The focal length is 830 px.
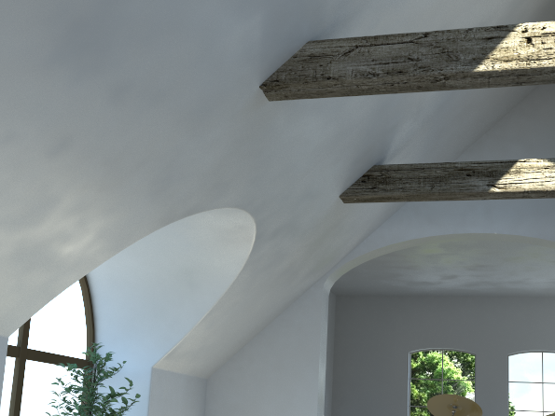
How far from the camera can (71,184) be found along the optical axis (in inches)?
151

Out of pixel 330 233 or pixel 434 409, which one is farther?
pixel 434 409

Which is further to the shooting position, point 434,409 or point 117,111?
point 434,409

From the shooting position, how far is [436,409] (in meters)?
9.34

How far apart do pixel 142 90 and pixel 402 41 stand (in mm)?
1316

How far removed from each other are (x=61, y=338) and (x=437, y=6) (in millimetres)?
3451

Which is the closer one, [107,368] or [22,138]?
[22,138]

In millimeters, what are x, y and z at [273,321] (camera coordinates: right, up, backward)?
(-33, -1003, -7275)

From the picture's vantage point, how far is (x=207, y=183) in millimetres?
4658

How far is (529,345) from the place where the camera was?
37.8 ft

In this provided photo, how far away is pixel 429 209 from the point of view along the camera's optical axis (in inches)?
282

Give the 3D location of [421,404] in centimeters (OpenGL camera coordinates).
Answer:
(208, -284, -1181)

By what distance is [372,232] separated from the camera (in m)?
7.24

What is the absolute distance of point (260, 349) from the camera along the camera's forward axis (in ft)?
23.8

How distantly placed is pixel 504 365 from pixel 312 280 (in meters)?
5.52

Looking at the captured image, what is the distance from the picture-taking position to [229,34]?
12.4 ft

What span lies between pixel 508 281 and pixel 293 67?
7.26m

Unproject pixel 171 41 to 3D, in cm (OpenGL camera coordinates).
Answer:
(-45, 70, -355)

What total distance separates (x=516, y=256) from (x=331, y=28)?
5.68 meters

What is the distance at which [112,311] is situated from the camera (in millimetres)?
6337

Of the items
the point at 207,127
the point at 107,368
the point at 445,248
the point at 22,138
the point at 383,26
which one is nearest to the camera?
the point at 22,138

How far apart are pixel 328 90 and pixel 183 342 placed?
2.75m

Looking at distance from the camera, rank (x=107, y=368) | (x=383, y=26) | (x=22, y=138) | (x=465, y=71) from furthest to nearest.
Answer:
(x=107, y=368) → (x=383, y=26) → (x=465, y=71) → (x=22, y=138)
